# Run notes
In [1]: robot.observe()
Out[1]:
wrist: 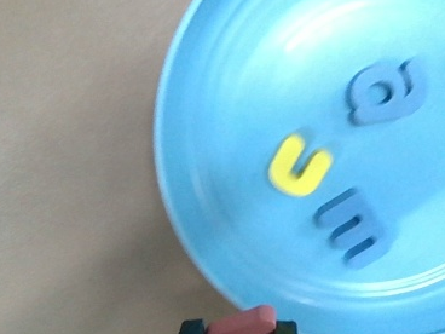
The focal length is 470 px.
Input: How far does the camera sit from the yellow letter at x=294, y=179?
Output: Approximately 208 millimetres.
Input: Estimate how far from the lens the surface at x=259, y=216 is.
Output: Maybe 216 millimetres.
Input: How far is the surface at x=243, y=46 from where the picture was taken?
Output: The depth is 195 millimetres.
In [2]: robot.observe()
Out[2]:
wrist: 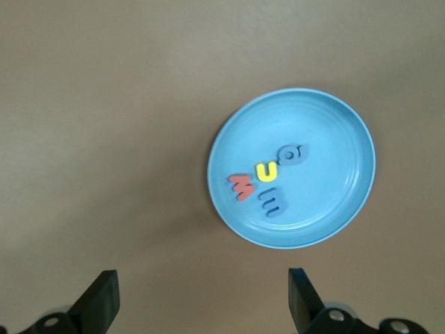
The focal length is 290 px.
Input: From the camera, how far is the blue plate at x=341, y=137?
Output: Depth: 343 millimetres.
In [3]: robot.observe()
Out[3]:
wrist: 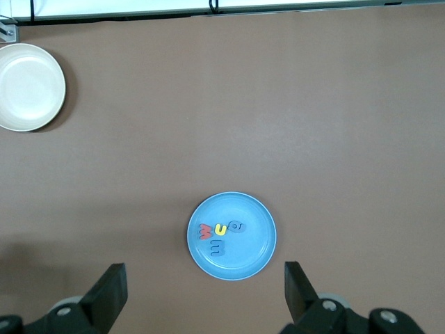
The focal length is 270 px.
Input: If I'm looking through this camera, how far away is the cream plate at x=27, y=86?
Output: 629 millimetres or so.
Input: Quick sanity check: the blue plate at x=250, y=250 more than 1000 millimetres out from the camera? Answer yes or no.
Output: no
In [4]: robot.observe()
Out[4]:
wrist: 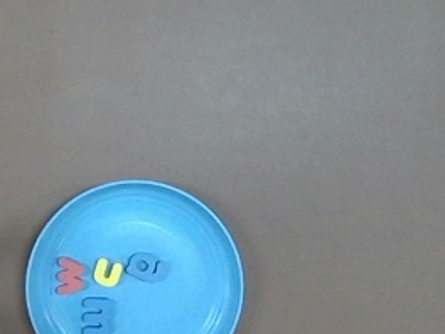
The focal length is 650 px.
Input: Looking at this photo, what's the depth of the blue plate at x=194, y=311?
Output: Close to 608 millimetres.
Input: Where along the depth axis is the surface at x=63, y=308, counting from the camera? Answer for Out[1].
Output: I'd estimate 242 millimetres.
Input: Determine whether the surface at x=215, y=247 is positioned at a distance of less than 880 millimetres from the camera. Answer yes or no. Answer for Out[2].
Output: yes
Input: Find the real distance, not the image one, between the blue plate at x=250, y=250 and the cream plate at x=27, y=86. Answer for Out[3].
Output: Just about 647 millimetres.
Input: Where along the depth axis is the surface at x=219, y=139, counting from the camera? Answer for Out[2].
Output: That's 328 millimetres.
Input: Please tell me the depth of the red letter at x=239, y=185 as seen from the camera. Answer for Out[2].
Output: About 357 millimetres from the camera.
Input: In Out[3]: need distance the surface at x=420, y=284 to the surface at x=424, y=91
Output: Just about 440 millimetres.
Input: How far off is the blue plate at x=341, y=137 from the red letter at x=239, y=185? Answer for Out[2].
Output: Around 135 millimetres.
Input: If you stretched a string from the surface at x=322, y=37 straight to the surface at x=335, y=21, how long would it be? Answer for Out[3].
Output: Best guess: 48 millimetres.
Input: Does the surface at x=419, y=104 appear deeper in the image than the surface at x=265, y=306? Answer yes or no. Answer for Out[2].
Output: no
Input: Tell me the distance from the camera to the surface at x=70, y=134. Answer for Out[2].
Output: The depth is 344 millimetres.
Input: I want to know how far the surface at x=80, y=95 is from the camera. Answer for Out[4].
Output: I'd estimate 594 millimetres.
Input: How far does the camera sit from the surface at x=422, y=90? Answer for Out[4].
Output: 643 millimetres from the camera.
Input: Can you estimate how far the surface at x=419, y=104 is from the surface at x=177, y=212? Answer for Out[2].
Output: Straight line: 325 millimetres.
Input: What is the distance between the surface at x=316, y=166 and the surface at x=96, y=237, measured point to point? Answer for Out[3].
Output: Roughly 538 millimetres.
